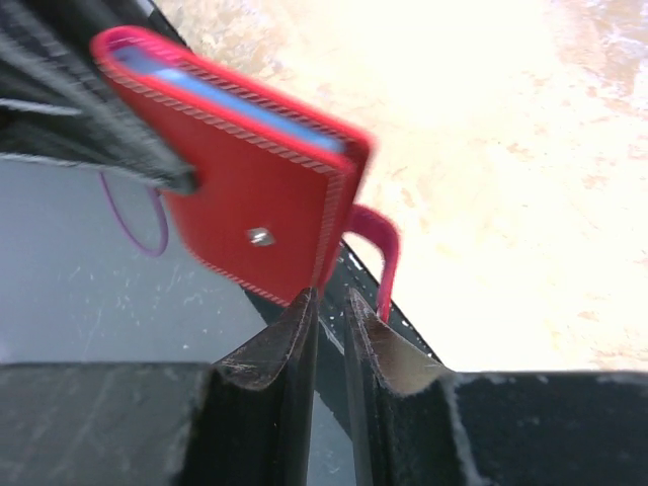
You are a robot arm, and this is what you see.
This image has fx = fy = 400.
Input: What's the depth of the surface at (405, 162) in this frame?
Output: Along the camera's viewing axis, the surface at (405, 162) is 33.2cm out.
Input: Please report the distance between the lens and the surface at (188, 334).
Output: The surface at (188, 334) appears at a camera distance of 42.2cm.
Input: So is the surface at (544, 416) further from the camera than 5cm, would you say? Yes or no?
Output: No
